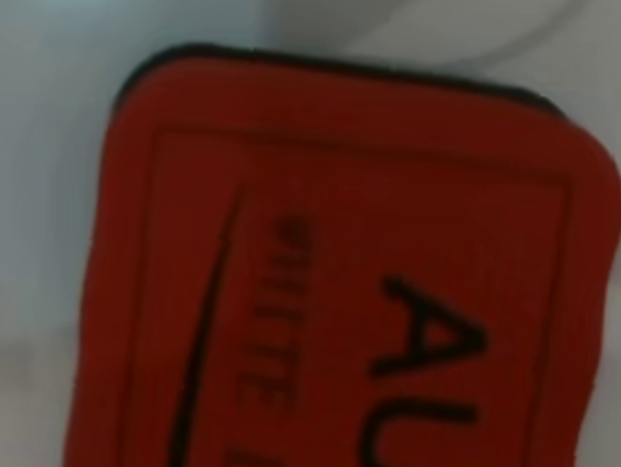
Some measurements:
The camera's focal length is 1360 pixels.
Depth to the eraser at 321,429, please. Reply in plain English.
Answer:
From the viewpoint of this photo, the eraser at 321,429 is 15.9 cm away.
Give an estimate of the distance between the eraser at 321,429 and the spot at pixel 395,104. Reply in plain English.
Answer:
The direct distance between the eraser at 321,429 and the spot at pixel 395,104 works out to 3.9 cm.
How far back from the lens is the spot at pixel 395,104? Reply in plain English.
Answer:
The spot at pixel 395,104 appears at a camera distance of 15.4 cm.
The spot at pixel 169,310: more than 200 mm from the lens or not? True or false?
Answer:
False
